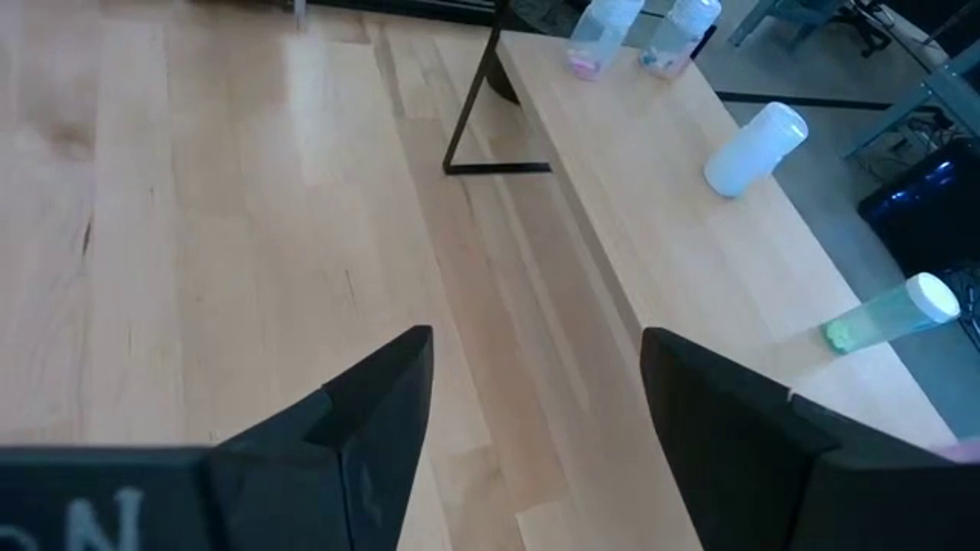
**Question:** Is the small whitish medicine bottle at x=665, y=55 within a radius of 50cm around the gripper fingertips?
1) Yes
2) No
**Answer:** 1)

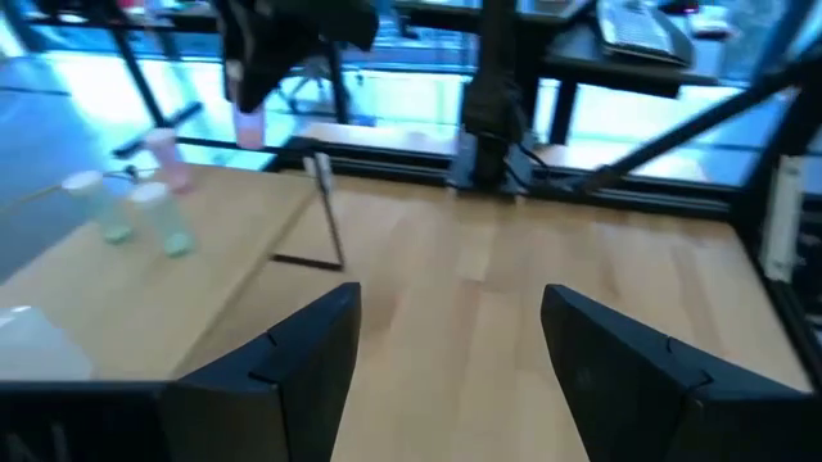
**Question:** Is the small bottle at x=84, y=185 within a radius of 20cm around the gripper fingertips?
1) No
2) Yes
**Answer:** 1)

